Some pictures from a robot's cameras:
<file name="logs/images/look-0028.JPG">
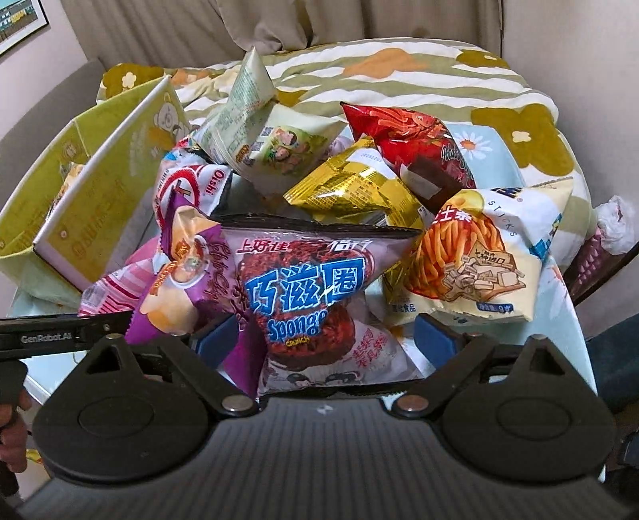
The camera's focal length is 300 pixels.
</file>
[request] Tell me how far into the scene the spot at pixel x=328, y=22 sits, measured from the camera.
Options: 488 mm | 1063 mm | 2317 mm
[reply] 1063 mm
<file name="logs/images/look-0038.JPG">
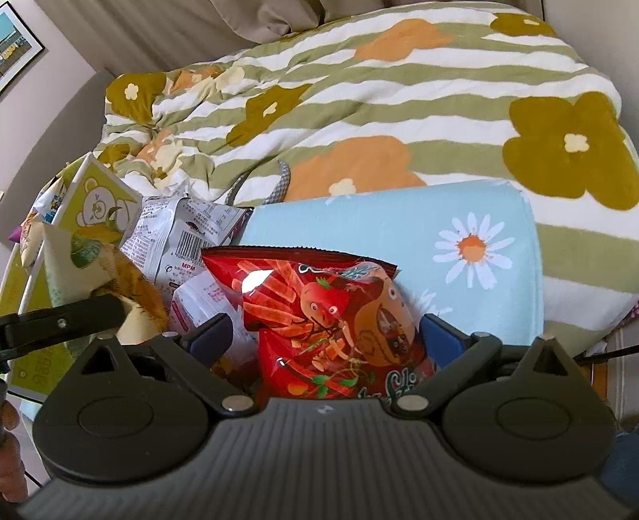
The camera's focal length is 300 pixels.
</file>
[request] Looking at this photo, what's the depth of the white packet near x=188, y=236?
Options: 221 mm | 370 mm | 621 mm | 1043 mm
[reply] 221 mm
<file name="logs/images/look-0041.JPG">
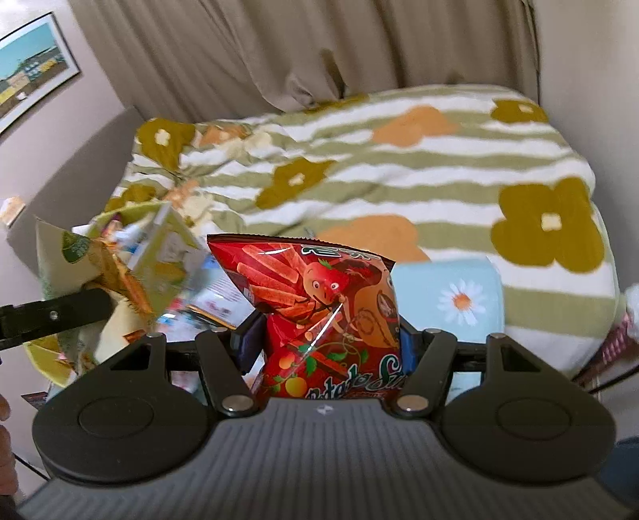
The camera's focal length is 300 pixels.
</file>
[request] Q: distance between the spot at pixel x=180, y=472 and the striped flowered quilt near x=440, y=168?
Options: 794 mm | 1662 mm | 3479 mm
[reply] 794 mm
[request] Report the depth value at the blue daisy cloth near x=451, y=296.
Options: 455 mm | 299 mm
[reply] 299 mm
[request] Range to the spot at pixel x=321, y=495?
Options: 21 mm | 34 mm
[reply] 34 mm
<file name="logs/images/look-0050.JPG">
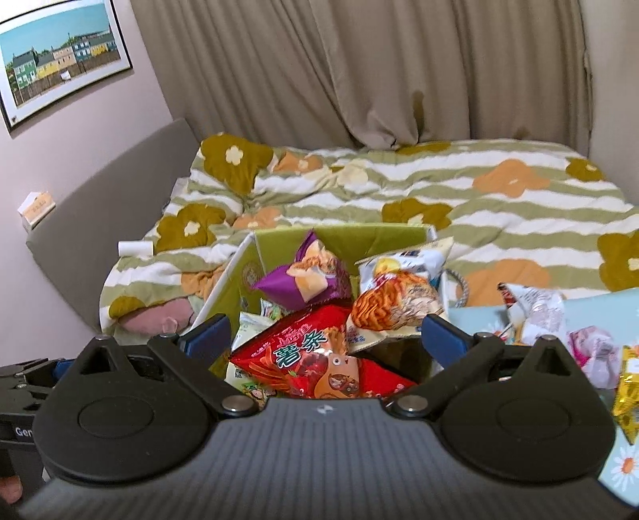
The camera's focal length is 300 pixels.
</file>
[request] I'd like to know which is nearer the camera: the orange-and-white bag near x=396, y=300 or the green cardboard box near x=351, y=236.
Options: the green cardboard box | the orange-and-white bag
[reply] the orange-and-white bag
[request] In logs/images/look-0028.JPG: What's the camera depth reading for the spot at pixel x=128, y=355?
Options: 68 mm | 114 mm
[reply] 68 mm
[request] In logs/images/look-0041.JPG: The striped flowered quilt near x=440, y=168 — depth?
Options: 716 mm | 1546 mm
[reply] 716 mm
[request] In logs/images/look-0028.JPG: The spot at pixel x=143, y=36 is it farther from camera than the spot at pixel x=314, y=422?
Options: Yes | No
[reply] Yes
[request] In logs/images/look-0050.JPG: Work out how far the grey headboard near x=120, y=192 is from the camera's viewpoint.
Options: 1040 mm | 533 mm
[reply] 1040 mm
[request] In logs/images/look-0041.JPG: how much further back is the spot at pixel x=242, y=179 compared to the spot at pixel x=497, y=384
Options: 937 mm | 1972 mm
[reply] 937 mm
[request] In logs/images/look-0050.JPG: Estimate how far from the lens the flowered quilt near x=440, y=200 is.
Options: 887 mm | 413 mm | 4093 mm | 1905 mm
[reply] 887 mm
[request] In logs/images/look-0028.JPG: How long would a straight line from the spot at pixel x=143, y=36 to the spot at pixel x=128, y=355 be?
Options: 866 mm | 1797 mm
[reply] 1797 mm
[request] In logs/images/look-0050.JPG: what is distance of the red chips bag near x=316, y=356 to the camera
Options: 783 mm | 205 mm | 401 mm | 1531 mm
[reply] 205 mm
